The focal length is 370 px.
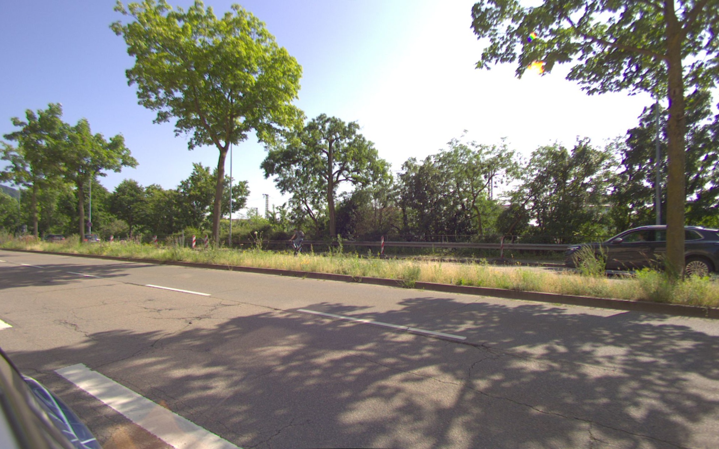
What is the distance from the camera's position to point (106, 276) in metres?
12.2

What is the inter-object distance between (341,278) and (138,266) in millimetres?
9991

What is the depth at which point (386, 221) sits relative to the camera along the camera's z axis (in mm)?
30105

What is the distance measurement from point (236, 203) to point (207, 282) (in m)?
29.1

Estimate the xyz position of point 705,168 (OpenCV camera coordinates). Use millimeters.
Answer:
(16488, -2491, 17533)

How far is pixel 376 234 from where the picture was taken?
25.9m

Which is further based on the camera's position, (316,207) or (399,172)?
(316,207)

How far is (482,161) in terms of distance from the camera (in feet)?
72.6

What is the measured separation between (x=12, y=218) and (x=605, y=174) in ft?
324

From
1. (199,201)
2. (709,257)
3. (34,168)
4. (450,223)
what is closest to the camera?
(709,257)

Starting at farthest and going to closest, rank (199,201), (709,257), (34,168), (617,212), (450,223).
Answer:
(199,201) > (34,168) > (450,223) > (617,212) > (709,257)

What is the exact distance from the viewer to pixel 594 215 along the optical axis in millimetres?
19336

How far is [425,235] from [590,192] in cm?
1013

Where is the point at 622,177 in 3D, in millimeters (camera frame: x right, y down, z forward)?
(16134, -2694, 22406)

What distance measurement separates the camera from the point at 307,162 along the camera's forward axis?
88.8 ft

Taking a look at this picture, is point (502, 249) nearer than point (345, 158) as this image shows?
Yes

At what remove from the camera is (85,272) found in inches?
531

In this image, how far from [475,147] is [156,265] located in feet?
61.8

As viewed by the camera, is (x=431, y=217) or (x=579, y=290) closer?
(x=579, y=290)

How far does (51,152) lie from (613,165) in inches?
1293

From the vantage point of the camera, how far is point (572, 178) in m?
22.4

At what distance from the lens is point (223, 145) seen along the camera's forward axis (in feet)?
54.1

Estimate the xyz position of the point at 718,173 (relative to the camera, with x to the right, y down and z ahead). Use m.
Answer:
(18.71, -2.50, 19.18)
